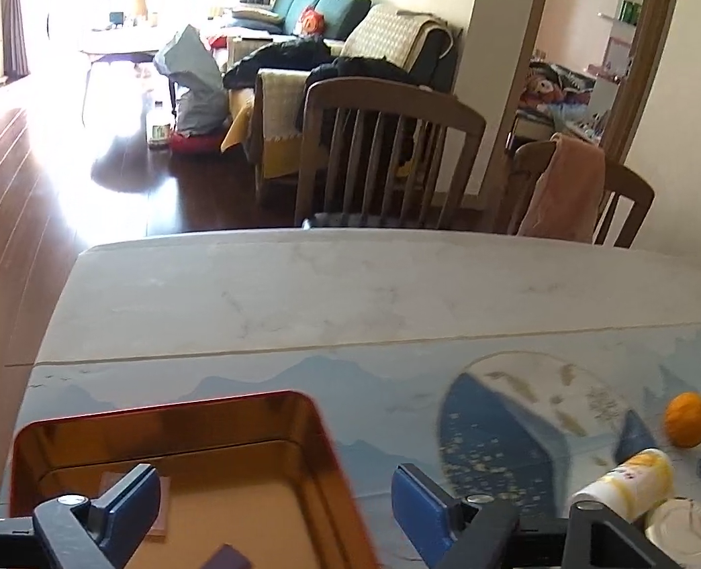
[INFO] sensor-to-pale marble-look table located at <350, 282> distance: 509mm
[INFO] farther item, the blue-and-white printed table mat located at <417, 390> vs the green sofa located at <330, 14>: The green sofa
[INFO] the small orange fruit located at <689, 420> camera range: 397mm
